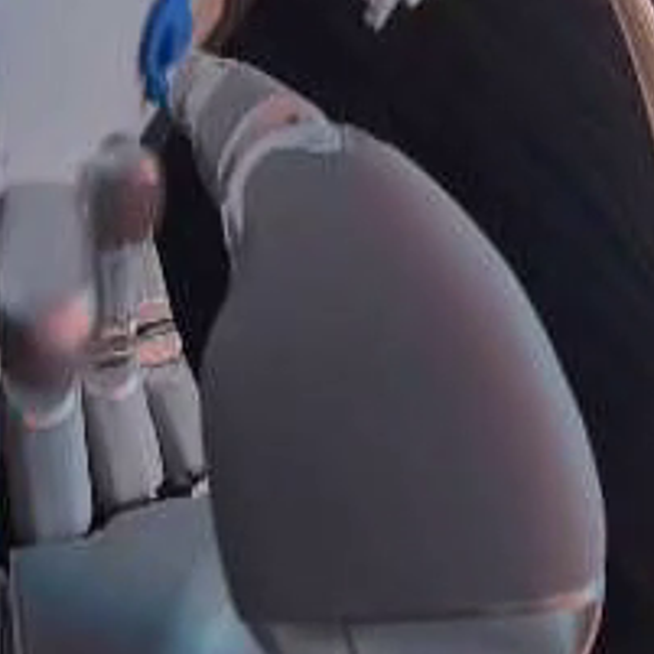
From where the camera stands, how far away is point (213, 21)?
0.378m

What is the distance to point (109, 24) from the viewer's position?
0.197m

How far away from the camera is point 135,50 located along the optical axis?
0.804 ft

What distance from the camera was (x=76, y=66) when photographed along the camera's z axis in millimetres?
184

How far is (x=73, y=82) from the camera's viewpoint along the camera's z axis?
188 mm
